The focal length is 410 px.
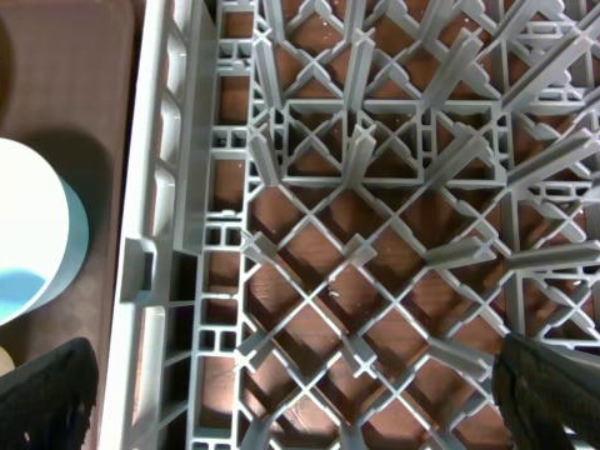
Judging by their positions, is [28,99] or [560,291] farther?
[28,99]

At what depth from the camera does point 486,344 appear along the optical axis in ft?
0.863

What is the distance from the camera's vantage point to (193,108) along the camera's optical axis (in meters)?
0.244

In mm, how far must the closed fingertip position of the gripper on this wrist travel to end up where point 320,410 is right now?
188

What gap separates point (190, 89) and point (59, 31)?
159 millimetres

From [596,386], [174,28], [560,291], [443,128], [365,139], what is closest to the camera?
[596,386]

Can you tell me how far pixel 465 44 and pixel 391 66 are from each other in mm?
80

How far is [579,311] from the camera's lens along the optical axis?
0.805 ft

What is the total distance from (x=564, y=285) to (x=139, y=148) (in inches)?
10.27

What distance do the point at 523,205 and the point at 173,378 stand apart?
0.248m

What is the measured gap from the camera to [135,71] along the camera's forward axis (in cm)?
30.4

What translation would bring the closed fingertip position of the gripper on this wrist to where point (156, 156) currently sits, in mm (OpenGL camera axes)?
(-69, 68, -105)

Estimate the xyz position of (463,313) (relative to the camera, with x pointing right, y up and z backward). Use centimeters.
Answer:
(10.5, -5.7, -26.4)

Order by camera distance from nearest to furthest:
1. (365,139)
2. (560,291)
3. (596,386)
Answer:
(596,386) < (365,139) < (560,291)

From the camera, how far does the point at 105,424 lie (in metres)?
0.167

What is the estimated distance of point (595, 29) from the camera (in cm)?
27.0

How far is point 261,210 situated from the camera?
0.282 meters

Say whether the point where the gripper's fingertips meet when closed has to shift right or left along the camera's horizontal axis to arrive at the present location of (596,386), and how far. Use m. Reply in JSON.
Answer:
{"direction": "right", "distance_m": 0.051}

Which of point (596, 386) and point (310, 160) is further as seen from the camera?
point (310, 160)

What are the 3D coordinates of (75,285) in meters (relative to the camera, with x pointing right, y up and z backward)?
(-0.156, -0.042, -0.277)

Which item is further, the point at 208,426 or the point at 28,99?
the point at 28,99

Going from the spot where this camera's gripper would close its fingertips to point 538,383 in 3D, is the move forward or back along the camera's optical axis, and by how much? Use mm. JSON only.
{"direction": "back", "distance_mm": 18}

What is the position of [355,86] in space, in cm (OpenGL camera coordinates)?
(3.3, 8.1, -23.9)

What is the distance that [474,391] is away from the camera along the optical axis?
0.261 metres

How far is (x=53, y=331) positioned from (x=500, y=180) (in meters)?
0.315

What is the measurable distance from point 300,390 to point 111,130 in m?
0.225

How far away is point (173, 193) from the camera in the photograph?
0.723 ft
